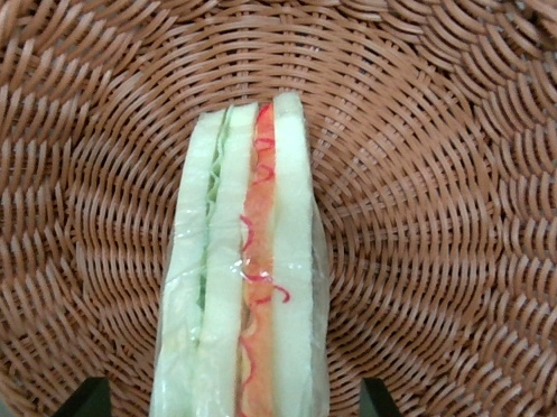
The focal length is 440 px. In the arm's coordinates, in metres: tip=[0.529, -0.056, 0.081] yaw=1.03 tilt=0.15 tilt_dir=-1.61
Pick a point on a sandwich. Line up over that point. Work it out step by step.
Sandwich: pixel (243, 332)
Where the gripper would land: (238, 386)
Gap right in the image ~ 0.007 m
Gap up in the image ~ 0.033 m
Image right, in the arm's axes = (cos(yaw), sin(yaw)) = (cos(1.03), sin(1.03)) = (0.515, 0.857)
Image up, in the arm's axes = (-sin(yaw), cos(yaw)) = (-0.857, 0.515)
Move = gap right * image right + gap up * image up = 0.007 * (0.515, 0.857) + 0.033 * (-0.857, 0.515) = (-0.025, 0.023) m
New position = tip + move = (0.529, -0.056) + (-0.025, 0.023) = (0.504, -0.033) m
Length of the move = sqrt((-0.025)**2 + 0.023**2) = 0.034 m
Lined up to begin with (within 0.02 m)? 0.034 >= 0.02, so no
